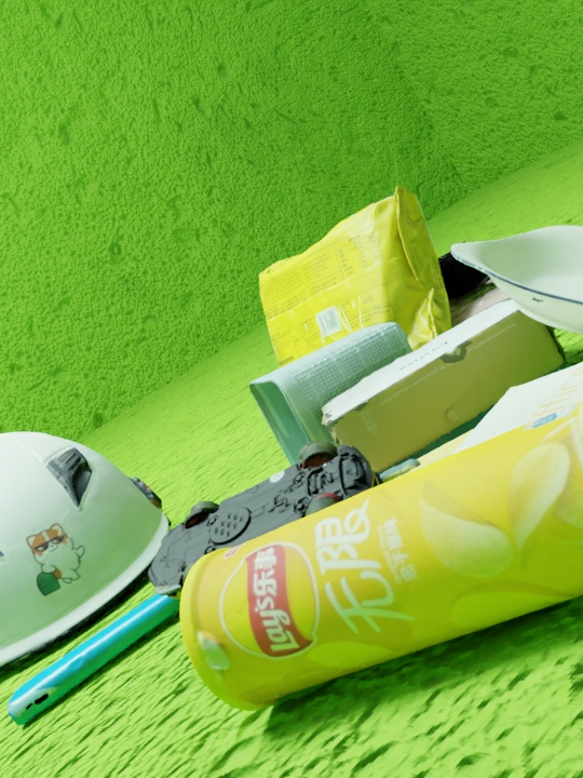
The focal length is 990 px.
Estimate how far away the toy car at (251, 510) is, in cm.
61.5
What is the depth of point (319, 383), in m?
0.732
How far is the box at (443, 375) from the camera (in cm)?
69.3
